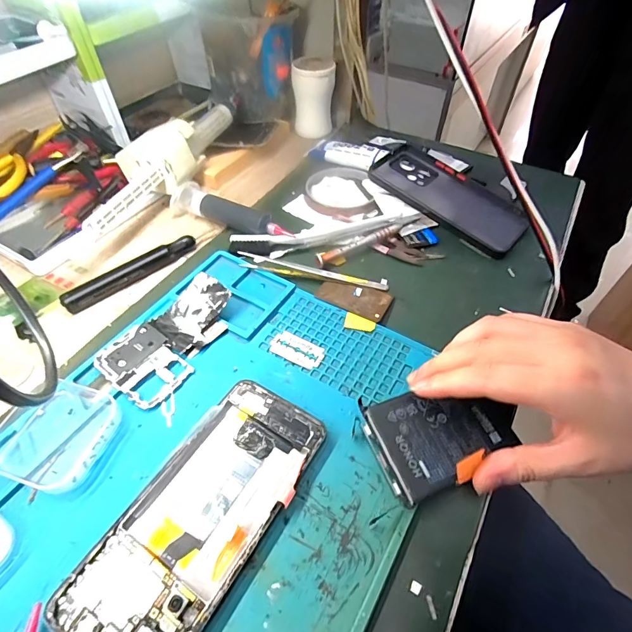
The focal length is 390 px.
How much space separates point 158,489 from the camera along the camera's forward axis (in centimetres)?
23.1

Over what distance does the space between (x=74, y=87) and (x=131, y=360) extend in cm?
35.5

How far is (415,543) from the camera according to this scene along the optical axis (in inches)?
8.69

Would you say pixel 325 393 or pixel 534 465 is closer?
pixel 534 465

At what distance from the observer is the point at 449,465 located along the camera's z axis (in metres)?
0.239

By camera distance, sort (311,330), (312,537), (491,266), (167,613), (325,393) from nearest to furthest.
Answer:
(167,613) < (312,537) < (325,393) < (311,330) < (491,266)

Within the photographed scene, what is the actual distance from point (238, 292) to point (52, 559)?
0.693 feet

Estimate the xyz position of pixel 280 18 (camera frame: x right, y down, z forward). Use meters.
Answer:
(-0.040, -0.337, 0.441)

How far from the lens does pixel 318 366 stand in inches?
11.55

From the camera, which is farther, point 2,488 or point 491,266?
point 491,266

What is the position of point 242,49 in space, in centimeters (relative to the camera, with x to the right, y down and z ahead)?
(-8.6, -31.2, 45.7)

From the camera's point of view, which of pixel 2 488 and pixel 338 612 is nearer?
pixel 338 612

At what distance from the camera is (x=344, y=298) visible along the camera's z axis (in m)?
0.334

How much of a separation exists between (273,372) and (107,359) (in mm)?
123

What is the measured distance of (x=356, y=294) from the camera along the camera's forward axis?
0.339 metres

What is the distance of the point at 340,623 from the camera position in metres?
0.196

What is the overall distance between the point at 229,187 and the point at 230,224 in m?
0.080

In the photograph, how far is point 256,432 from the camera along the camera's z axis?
0.254 metres

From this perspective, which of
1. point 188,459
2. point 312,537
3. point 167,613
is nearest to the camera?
point 167,613

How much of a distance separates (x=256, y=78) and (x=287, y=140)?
0.079 meters

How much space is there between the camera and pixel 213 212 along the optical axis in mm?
394

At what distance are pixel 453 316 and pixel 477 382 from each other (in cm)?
11.1

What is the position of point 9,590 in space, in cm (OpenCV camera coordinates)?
(-16.0, 14.4, 20.4)
